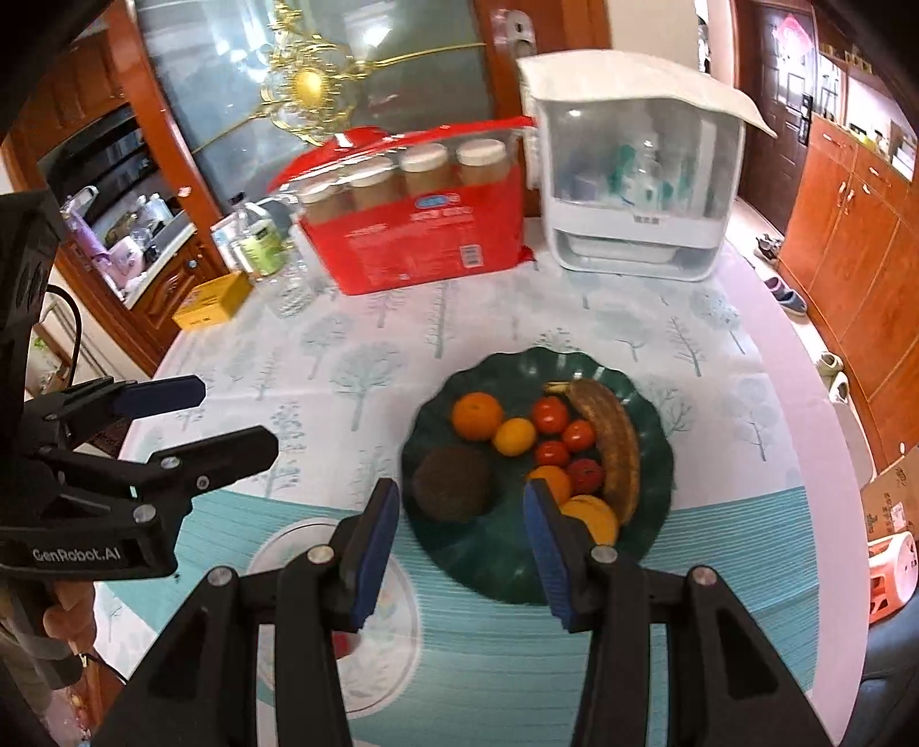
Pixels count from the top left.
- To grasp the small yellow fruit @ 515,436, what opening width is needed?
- My estimate is 3.7 cm.
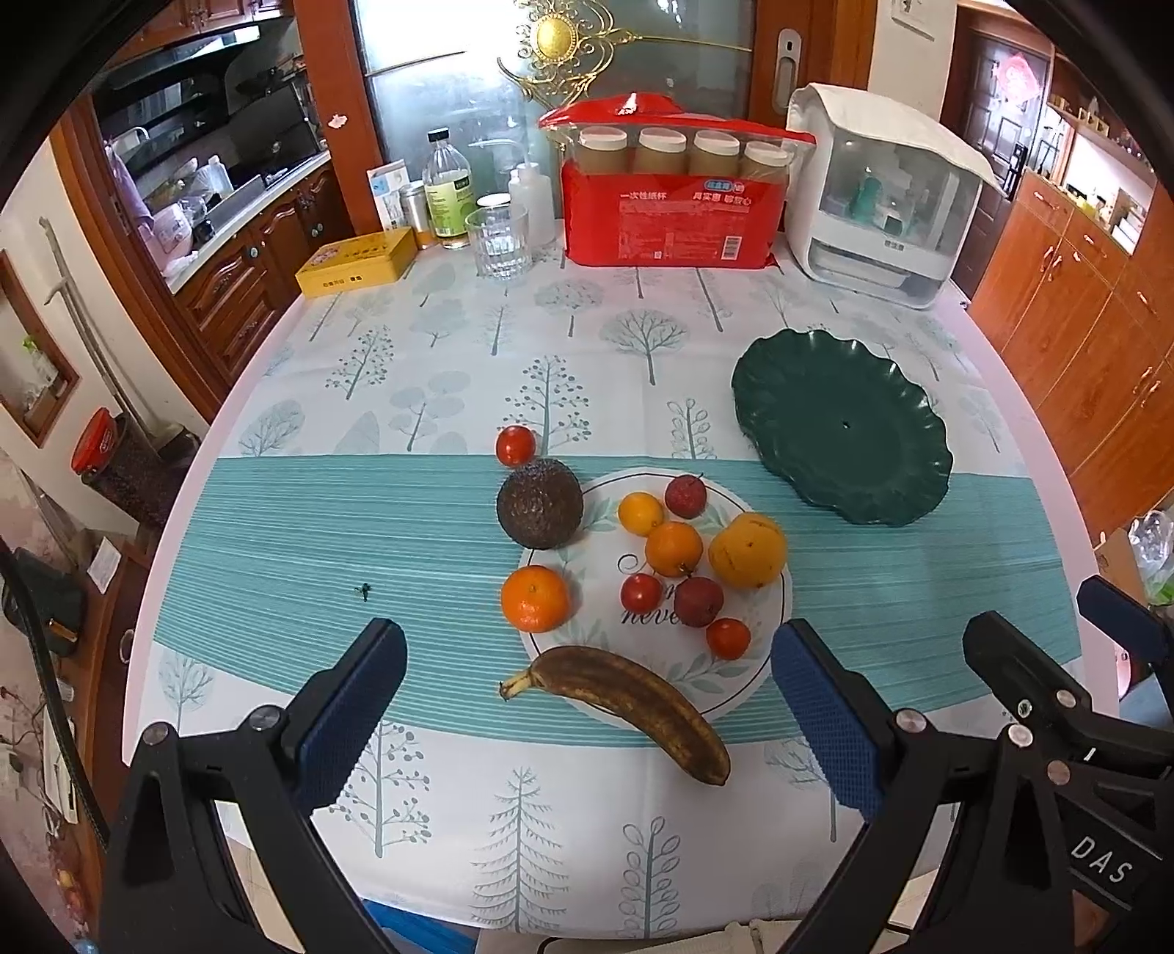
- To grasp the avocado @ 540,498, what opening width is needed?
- My estimate is 6.0 cm.
